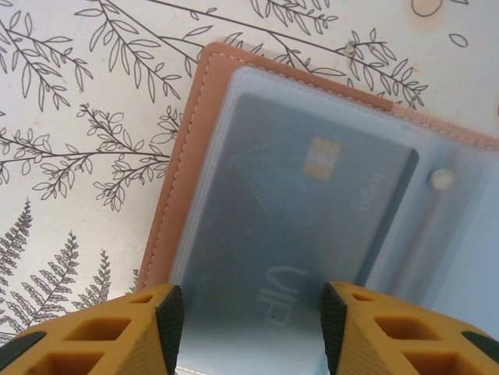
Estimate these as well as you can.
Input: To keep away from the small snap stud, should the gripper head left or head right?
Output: Left
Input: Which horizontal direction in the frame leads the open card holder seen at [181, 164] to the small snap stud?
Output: Right
